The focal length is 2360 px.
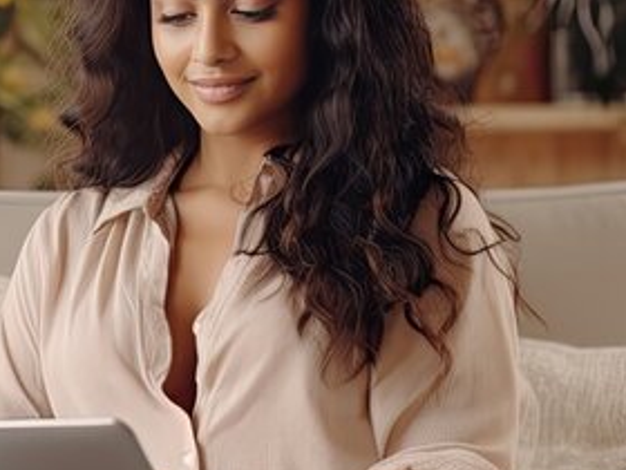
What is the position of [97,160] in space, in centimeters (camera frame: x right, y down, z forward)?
(-20, -7, 214)

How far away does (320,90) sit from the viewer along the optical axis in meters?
1.99

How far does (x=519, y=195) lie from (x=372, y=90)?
64cm

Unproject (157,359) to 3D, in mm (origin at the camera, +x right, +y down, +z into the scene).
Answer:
(-131, 105, 1999)

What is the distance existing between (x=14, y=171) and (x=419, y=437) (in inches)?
98.9

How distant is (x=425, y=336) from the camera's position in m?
1.89

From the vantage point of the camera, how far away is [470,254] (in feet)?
6.26

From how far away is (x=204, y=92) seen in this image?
6.40ft

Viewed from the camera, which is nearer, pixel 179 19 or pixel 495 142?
pixel 179 19

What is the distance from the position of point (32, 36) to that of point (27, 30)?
1cm

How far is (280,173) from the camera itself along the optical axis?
2.01 m

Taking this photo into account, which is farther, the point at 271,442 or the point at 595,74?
the point at 595,74

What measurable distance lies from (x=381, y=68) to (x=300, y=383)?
0.27m

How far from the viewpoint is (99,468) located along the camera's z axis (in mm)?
1578

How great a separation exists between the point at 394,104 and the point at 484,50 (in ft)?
8.15

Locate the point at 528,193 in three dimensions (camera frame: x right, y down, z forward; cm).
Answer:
(23, -4, 257)

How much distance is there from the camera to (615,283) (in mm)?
2510

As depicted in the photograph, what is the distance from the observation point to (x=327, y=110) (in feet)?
6.46

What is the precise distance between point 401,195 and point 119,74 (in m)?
0.31

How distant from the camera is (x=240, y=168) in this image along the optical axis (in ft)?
6.75

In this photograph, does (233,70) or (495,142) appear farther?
(495,142)
